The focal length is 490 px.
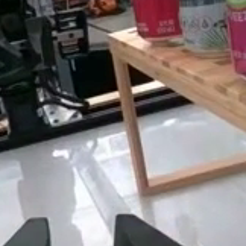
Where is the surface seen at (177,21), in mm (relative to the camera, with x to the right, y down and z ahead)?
(35, -68, 358)

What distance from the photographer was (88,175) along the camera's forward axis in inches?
23.87

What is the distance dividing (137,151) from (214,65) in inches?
9.12

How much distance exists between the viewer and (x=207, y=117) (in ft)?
2.389

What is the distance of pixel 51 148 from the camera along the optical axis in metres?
0.725

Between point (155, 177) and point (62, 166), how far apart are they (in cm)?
15.6

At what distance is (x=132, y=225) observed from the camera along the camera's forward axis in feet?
0.336

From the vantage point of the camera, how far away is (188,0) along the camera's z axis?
0.305 metres

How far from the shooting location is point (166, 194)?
0.523 m

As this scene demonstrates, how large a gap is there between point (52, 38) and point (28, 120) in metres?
0.226

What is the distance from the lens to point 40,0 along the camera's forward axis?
61.2 centimetres

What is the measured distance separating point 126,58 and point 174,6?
93 mm

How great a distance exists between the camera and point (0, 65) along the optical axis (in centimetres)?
55.7

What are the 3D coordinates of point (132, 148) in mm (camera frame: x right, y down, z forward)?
(8, 26, 512)

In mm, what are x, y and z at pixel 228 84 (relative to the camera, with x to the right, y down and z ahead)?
(49, -18, 254)

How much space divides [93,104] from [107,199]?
335 mm

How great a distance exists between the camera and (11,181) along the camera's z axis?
2.063ft
